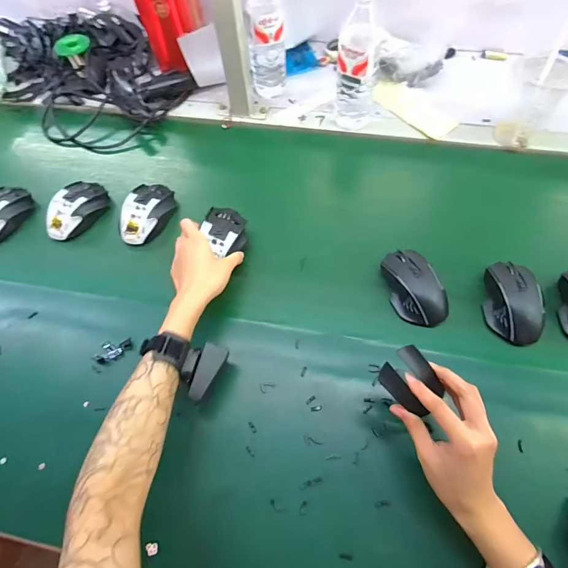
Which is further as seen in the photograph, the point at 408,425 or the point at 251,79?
the point at 251,79

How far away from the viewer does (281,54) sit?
2.338 feet

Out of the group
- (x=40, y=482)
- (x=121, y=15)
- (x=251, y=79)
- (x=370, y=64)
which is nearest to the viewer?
(x=40, y=482)

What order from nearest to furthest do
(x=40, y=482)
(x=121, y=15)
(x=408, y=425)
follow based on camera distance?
1. (x=408, y=425)
2. (x=40, y=482)
3. (x=121, y=15)

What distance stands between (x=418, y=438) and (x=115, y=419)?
30.5 cm

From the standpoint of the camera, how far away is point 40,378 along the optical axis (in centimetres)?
50.6

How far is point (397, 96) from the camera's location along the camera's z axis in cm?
74.9

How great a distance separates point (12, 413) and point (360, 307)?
0.783 m

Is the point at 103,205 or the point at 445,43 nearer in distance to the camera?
the point at 103,205

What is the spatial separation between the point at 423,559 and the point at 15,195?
0.789m

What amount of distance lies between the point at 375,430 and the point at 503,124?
58.7 cm

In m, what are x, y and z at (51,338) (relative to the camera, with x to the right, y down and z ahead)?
(-0.327, 0.076, 0.532)

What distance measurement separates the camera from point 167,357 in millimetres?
418

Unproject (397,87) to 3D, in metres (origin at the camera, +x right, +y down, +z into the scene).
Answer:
(0.224, -0.387, 0.745)

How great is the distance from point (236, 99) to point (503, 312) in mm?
572

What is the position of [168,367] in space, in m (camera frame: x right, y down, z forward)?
(-0.128, 0.092, 0.418)

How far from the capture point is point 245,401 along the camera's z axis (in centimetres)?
47.8

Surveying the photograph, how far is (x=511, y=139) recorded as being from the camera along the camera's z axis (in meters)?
0.672

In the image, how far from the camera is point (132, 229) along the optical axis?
1.974 ft

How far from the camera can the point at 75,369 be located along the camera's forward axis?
0.506m

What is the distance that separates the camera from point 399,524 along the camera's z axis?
406mm

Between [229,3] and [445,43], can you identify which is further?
[445,43]

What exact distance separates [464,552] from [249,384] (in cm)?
28.7
